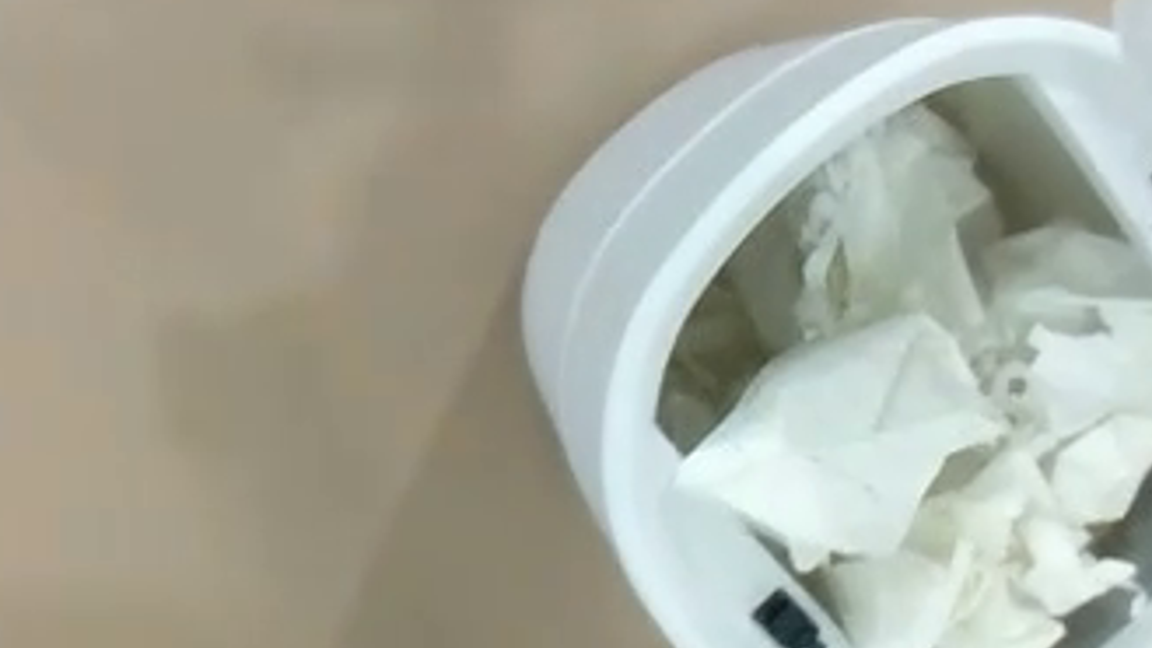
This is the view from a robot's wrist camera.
Question: Tell me the distance from the camera to the paper. I need it in mm.
Answer: ~224 millimetres

Question: Is the paper more than 81 millimetres in width?
Answer: no

Question: Distance, the paper at (954,436) to the small round bin at (656,506) in mm?
Answer: ~60 millimetres

